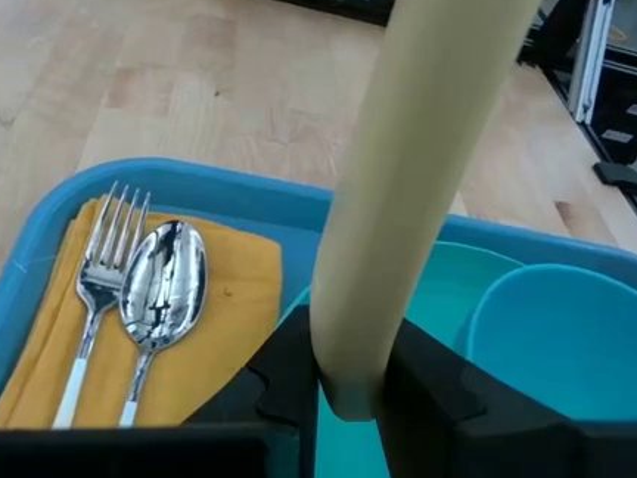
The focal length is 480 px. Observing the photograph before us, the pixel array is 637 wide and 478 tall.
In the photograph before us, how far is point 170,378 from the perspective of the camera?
0.710ft

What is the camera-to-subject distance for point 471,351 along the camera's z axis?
182mm

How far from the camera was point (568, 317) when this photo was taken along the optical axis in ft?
0.77

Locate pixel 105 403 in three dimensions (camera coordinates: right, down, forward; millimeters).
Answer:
(-92, 71, 201)

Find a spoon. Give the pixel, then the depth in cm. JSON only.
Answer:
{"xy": [162, 282], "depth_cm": 22.6}

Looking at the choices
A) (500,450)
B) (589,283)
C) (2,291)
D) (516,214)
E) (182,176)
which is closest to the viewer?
(500,450)

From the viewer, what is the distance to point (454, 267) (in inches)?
11.45

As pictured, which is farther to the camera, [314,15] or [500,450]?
[314,15]

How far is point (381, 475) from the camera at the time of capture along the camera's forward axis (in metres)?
0.22

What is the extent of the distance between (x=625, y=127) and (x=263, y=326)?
62.1cm

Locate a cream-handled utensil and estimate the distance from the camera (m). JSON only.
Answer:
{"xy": [420, 143], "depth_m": 0.062}

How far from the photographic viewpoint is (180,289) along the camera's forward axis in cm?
22.6

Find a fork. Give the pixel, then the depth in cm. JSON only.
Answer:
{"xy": [103, 267], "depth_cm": 23.3}

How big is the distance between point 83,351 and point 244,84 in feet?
0.84

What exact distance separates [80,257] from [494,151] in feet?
1.16

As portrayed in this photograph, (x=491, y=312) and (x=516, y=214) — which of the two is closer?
(x=491, y=312)

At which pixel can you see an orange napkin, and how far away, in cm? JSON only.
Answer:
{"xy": [230, 282], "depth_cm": 25.4}

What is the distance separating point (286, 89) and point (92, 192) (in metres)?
0.20

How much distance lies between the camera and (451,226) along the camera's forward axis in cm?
32.0

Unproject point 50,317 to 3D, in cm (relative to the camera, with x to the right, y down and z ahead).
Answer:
(-12.4, 3.6, 21.3)

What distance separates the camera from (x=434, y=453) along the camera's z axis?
0.218ft
